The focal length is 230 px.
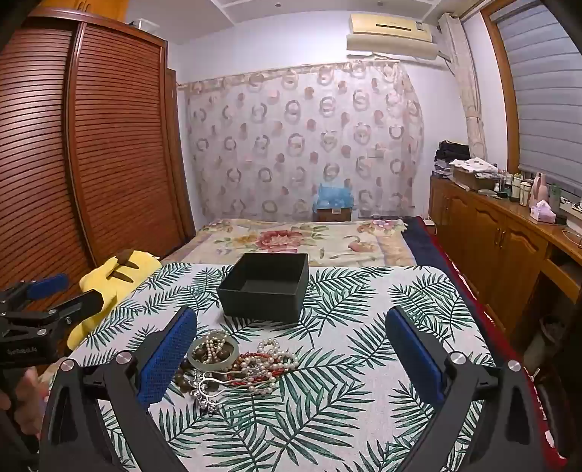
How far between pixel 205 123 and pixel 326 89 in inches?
49.10

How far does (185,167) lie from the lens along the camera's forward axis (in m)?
2.222

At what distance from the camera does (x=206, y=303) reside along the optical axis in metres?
0.408

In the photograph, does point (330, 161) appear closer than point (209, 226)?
No

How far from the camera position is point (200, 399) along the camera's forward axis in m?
0.205

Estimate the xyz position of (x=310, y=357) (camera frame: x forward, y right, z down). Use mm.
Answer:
(279, 27, 161)

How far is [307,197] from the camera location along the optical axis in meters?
2.252

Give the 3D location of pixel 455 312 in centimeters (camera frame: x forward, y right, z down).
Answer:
(30.4, 27.7, 12.5)

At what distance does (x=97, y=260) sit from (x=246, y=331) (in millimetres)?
877

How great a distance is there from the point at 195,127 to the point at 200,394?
2.478 metres

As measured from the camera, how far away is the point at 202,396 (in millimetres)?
210

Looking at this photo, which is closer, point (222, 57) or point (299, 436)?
point (299, 436)

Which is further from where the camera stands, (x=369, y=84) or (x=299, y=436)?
(x=369, y=84)

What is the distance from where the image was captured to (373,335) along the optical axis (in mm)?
300

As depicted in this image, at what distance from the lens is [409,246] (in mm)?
1143

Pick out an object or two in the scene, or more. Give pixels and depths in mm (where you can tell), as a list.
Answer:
- leaf-print tablecloth [330, 404]: 208 mm
- red cord [254, 358]
- pale green bangle [232, 358]
- floral cover [303, 238]: 1353 mm
- yellow plush toy [115, 276]: 640 mm

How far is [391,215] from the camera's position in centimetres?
213.9

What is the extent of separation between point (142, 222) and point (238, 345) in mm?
1097
